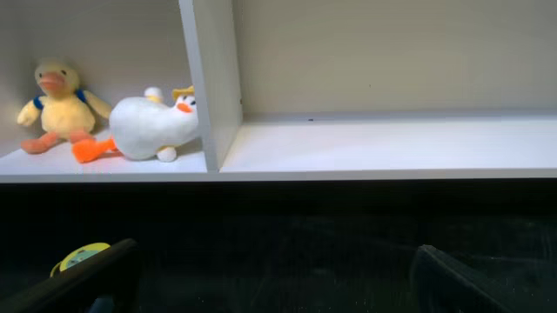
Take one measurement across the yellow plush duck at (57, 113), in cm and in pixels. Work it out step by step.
Real size ≈ 11.6 cm
Endpoints: (31, 153), (78, 83)
Size in pixels = √((78 - 31)² + (153 - 83)²) = 84 px
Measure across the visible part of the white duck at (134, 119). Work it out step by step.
Real size ≈ 7.3 cm
Endpoints: (134, 97), (136, 159)
Size in pixels = √((136 - 134)² + (159 - 97)²) = 62 px
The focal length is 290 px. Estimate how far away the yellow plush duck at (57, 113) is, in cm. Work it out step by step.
Distance = focal length · real size / size in pixels = 290 · 11.6 / 84 = 40.0 cm
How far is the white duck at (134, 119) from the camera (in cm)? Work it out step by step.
Distance = focal length · real size / size in pixels = 290 · 7.3 / 62 = 34.1 cm
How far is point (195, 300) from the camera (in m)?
0.272
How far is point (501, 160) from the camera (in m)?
0.312
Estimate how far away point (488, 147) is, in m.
0.342
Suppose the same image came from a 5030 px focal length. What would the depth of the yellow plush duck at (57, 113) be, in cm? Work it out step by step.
Distance = focal length · real size / size in pixels = 5030 · 11.6 / 84 = 694.6 cm
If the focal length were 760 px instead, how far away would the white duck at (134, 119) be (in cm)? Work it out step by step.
Distance = focal length · real size / size in pixels = 760 · 7.3 / 62 = 89.5 cm
